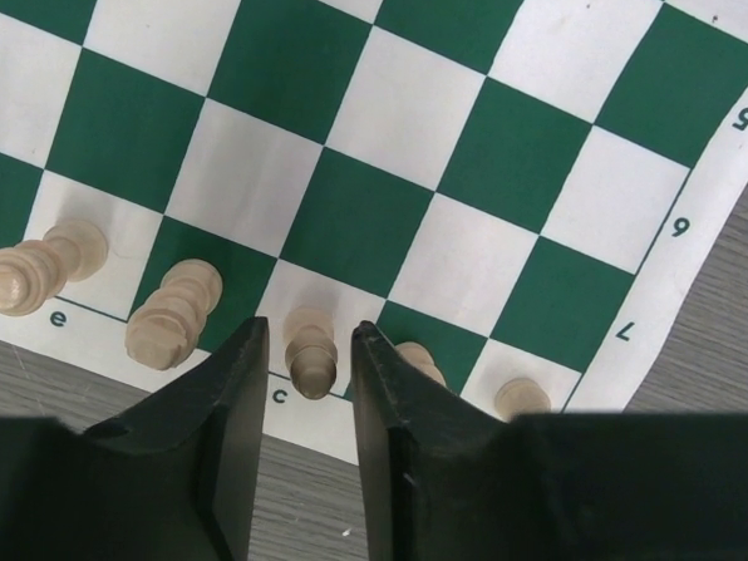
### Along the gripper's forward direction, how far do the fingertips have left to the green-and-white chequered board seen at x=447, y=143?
0.051 m

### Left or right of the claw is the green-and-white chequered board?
right

